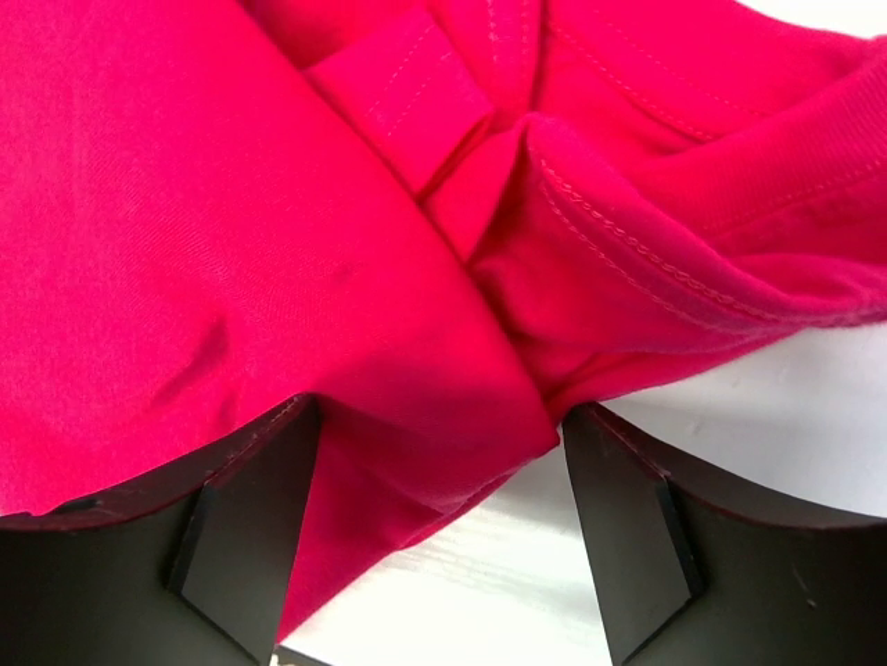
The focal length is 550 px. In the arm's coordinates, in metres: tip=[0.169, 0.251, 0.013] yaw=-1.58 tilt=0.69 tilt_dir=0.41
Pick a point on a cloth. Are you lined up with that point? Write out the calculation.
Cloth: pixel (276, 208)
Where the gripper would land, going straight down: (438, 407)
Offset right in the image ≈ -0.031 m
Offset up in the image ≈ 0.054 m
Image right, in the arm's axes = (cos(yaw), sin(yaw)) = (cos(-1.58), sin(-1.58)) = (-0.009, -1.000)
Image up, in the arm's axes = (-sin(yaw), cos(yaw)) = (1.000, -0.009)
Move = offset right * image right + offset up * image up = -0.031 * (-0.009, -1.000) + 0.054 * (1.000, -0.009) = (0.054, 0.031) m
Target = tip + move = (0.169, 0.251) + (0.054, 0.031) = (0.223, 0.282) m
Length of the move = sqrt(0.054^2 + 0.031^2) = 0.062 m
Lined up (within 0.02 m)? 0.062 >= 0.02, so no
